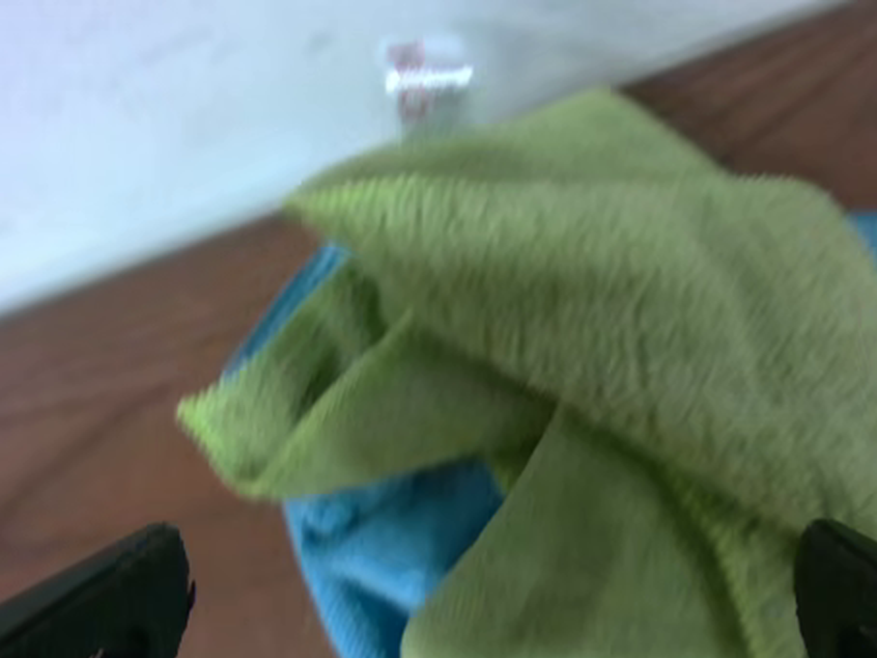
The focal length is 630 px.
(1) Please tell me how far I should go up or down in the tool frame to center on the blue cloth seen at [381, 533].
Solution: down: 3.8 cm
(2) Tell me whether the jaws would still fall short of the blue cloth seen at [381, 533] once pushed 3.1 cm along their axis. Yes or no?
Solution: yes
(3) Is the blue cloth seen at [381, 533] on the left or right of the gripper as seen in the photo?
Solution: left
